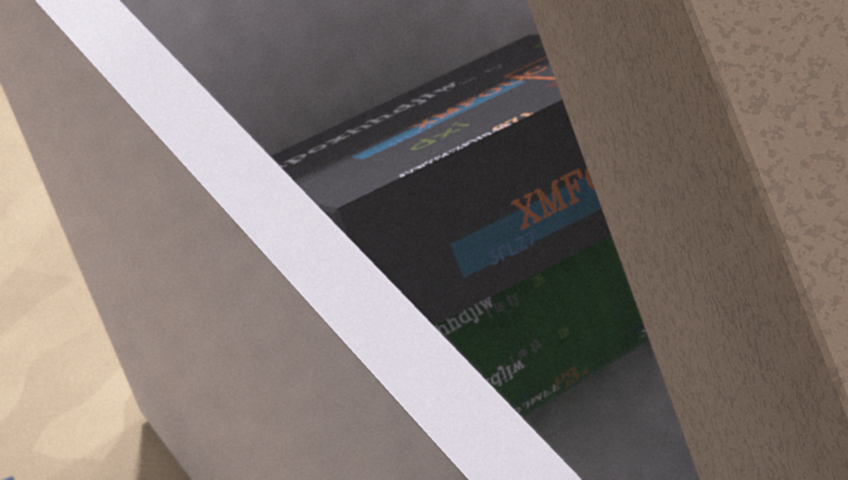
What's the z-distance of the spot at 576,330 from the camera?
A) 58.2 inches
B) 10.8 inches
C) 18.9 inches
D) 33.2 inches
=> C)
How far is the spot at 107,445 from me, looking through this camera?
A) 41.0 inches
B) 21.1 inches
C) 10.8 inches
=> B)
What's the straight distance from the spot at 361,292 over to the spot at 540,290?
A) 1.5 inches
B) 0.7 inches
C) 6.7 inches
D) 3.1 inches
=> C)
Give me the depth of the spot at 559,312.
A) 9.9 inches
B) 18.8 inches
=> B)
Are the camera and the spot at 452,325 separated by more than 24 inches?
A) No
B) Yes
=> A)
